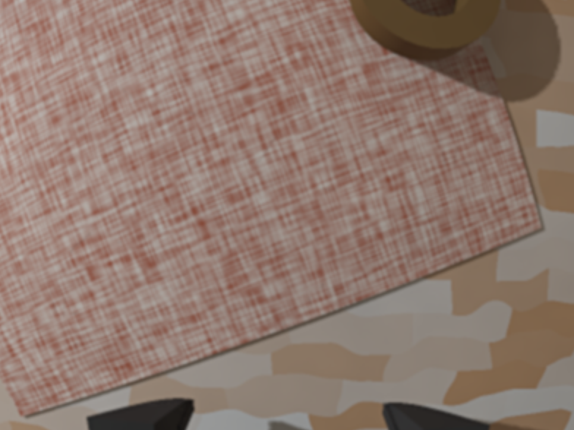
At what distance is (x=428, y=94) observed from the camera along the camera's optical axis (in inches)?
6.92

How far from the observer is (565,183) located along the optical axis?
180 millimetres

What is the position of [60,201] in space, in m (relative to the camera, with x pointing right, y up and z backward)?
(-0.093, 0.007, -0.179)

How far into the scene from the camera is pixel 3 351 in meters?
0.184

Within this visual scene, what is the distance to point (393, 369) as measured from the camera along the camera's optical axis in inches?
7.31

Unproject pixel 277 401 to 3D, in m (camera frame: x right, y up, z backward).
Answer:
(-0.004, -0.078, -0.187)

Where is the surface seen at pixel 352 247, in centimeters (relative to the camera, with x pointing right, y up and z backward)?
(2.5, -1.3, -18.0)

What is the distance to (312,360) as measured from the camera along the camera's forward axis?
185mm

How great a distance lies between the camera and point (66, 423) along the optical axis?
7.41 inches

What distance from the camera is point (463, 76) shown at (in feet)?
0.574

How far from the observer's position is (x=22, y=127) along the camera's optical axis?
0.177 m

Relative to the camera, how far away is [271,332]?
0.183 metres
